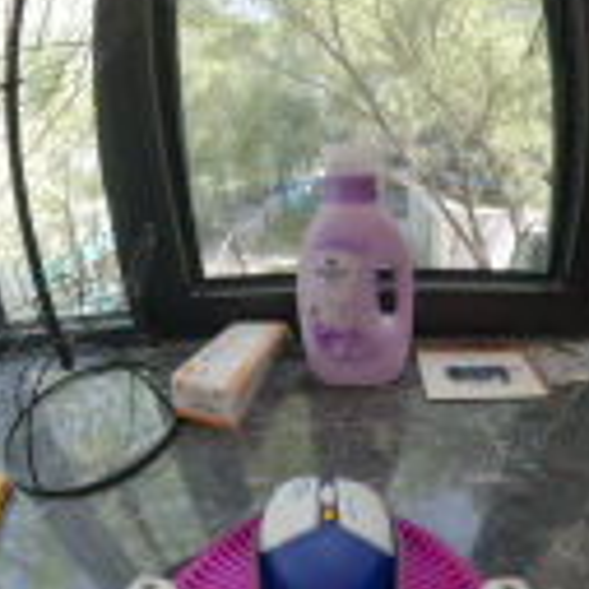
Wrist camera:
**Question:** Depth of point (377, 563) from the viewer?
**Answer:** About 4.1 in from the camera.

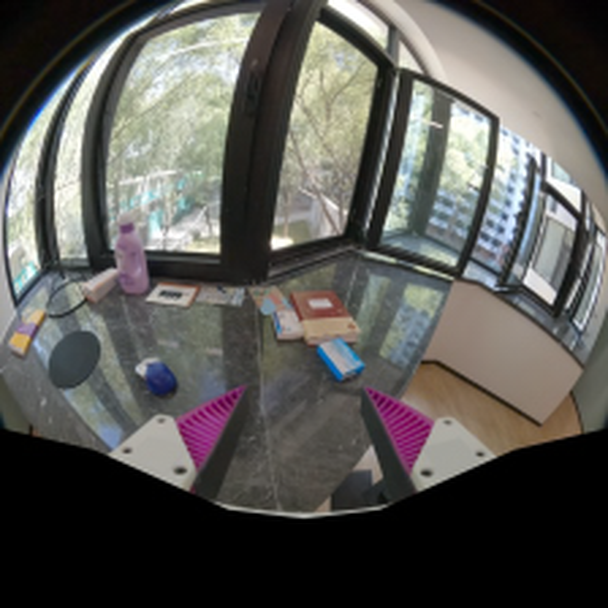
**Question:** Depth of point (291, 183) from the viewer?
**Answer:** About 31.3 in from the camera.

